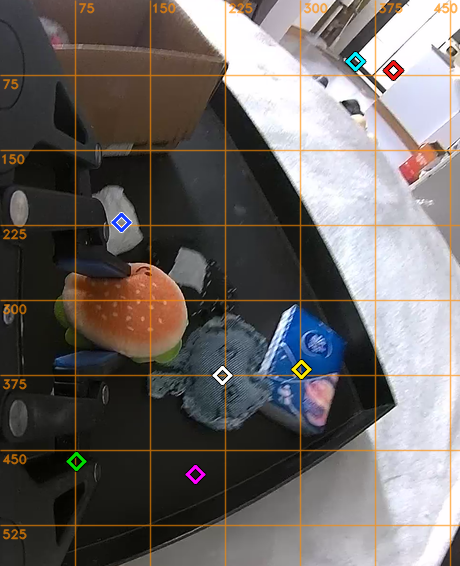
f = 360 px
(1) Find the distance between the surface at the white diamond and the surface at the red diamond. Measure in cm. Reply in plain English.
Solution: ~315.1 cm
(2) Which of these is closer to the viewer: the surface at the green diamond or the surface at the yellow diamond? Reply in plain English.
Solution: The surface at the green diamond, I think.
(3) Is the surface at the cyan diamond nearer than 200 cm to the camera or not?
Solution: No.
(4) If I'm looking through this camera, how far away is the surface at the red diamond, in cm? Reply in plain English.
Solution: Looks like 234.6 cm.
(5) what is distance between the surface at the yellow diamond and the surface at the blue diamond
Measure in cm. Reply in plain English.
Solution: About 13.2 cm apart.
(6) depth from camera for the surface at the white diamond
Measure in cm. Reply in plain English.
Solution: The camera is 17.7 cm from the surface at the white diamond.
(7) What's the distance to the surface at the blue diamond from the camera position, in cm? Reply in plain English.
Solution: Maybe 18.5 cm.
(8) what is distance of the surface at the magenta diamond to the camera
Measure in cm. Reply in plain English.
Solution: 16.1 cm, roughly.
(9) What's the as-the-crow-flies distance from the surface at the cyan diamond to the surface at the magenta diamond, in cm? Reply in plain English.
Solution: About 335.1 cm, straight-line.
